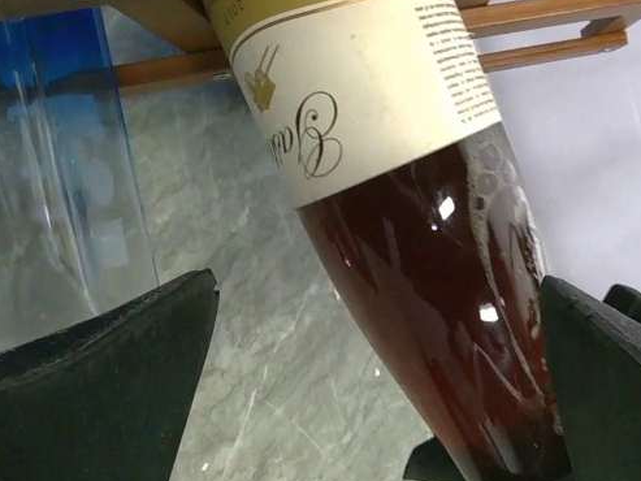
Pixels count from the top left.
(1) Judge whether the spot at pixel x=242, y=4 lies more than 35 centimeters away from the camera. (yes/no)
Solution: No.
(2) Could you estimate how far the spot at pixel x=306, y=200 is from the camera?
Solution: Approximately 16.9 centimeters.
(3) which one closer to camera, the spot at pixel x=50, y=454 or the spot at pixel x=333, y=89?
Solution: The nearer one is the spot at pixel x=50, y=454.
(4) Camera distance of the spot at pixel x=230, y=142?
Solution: Estimated at 33.5 centimeters.
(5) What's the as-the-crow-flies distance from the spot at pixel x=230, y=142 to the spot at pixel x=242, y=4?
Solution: Just about 18.0 centimeters.
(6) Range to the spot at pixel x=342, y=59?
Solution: Looks like 15.1 centimeters.
